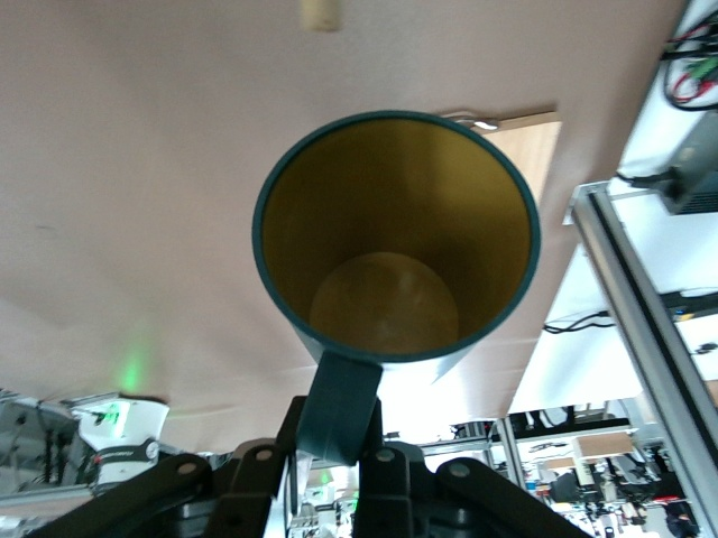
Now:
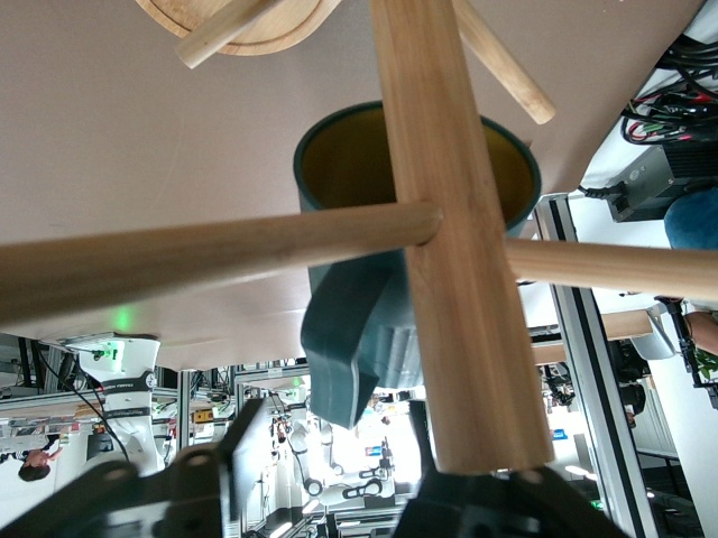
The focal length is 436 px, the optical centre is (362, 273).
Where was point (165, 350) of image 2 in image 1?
[175, 421]
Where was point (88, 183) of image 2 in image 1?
[69, 163]
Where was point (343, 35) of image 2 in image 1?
out of view
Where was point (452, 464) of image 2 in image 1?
on the gripper
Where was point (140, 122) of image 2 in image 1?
[116, 72]
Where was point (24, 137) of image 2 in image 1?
out of view
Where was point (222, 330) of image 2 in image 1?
[235, 393]
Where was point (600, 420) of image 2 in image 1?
[699, 451]
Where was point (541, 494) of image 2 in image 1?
on the gripper
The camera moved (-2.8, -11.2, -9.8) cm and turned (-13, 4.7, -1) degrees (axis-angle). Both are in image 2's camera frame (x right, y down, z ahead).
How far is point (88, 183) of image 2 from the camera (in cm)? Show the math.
In image 1: (69, 163)
Lens distortion: small
Without the rotation = (69, 163) rotated by (13, -4.7, 1) degrees = (-15, 31)
Shift in y = 31 − 183 = -152 px
Pixels from centre = 31 − 273 = -242 px
Depth = (focal length × move down − pixels from centre × move ahead) / shift = (436 × (-11.2) − (-242) × (-9.8)) / (-152) = (-4883.2 − 2371.6) / (-152) = -7254.8 / (-152) = 47.7 cm
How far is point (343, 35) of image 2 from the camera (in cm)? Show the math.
In image 1: out of view, so can't triangulate
Depth ≈ 33.1 cm
